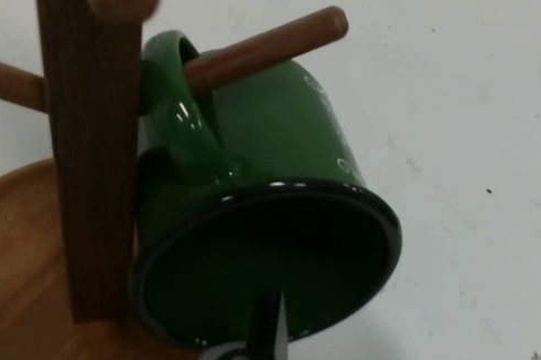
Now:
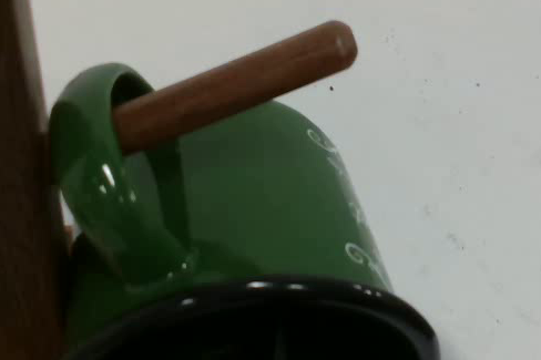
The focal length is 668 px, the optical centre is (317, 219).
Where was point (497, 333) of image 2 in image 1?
[445, 237]
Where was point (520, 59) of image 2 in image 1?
[470, 6]
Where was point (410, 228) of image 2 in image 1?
[377, 155]
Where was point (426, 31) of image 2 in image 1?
out of view
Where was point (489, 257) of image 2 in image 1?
[440, 178]
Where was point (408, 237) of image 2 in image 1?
[375, 162]
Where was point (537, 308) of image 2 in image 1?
[477, 218]
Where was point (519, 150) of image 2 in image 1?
[467, 88]
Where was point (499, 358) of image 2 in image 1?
[446, 256]
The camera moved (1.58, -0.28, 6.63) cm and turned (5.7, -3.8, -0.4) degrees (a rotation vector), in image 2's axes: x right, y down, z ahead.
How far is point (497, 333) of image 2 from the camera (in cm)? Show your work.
Same point in image 1: (445, 237)
Lens distortion: small
Without the rotation = (445, 237) rotated by (-5.7, 3.8, 0.4) degrees = (492, 306)
Shift in y = 306 − 333 = -27 px
Pixels from centre = 306 − 219 = 87 px
Depth = (focal length × move down − pixels from centre × move ahead) ÷ shift = (668 × (-0.28) − 87 × 6.63) ÷ (-27) = (-187.04 − 576.81) ÷ (-27) = -763.85 ÷ (-27) = 28.3 cm
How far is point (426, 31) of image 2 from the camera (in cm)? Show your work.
Same point in image 1: out of view, so can't triangulate
Depth ≈ 43.9 cm
